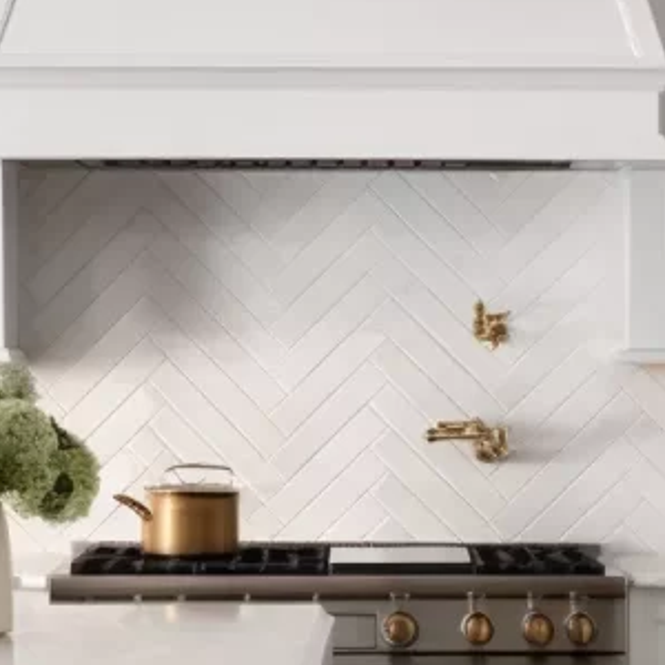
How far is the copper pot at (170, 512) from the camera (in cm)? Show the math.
Endpoints: (116, 502), (240, 502)
Real size ≈ 27.7 cm
Size in pixels = 240 − 116 = 124 px
Focal length ≈ 2170 px
Distance = focal length × real size ÷ size in pixels = 2170 × 27.7 ÷ 124 = 484.8 cm
